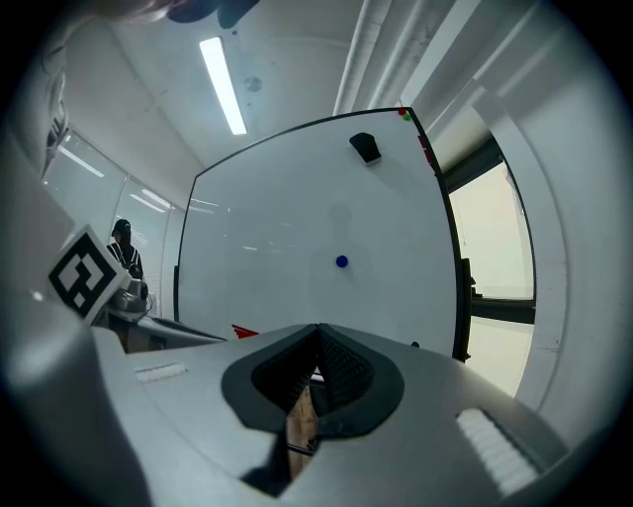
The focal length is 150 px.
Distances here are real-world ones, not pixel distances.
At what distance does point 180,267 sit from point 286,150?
2.667 ft

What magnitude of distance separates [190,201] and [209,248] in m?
0.42

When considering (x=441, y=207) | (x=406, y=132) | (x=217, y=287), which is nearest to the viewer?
(x=441, y=207)

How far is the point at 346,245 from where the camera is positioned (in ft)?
1.29

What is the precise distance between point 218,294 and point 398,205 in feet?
2.29

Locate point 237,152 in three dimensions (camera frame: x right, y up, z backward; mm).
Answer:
(-406, 494, -619)

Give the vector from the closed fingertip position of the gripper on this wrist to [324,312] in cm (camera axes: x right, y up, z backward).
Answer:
(2.4, -11.1, -27.8)

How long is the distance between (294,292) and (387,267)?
26.2 cm

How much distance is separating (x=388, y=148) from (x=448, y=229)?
0.995 ft

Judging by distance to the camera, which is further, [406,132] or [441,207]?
[406,132]

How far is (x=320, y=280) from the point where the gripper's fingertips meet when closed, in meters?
0.29

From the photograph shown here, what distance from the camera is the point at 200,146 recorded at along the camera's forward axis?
2018mm

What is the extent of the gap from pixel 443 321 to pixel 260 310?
523mm

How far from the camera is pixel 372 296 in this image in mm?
353

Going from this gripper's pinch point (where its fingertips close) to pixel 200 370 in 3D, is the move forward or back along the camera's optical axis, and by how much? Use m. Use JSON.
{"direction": "back", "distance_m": 0.067}

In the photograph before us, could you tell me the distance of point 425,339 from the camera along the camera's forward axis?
0.29 meters

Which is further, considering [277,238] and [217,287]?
[217,287]

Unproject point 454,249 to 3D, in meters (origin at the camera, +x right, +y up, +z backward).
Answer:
(0.344, 0.006, -0.303)

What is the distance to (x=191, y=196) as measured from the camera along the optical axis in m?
0.71

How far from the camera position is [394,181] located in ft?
1.23

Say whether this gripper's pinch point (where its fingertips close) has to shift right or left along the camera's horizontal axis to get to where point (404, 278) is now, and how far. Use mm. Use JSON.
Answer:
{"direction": "right", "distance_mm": 217}

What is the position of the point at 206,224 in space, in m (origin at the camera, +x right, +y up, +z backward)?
(-0.533, 0.128, -0.607)

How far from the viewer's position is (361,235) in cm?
38.4

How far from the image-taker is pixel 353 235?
1.281 ft

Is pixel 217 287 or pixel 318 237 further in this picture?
pixel 217 287

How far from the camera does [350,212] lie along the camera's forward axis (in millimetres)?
402

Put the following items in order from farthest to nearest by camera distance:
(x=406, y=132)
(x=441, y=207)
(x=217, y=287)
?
(x=217, y=287), (x=406, y=132), (x=441, y=207)
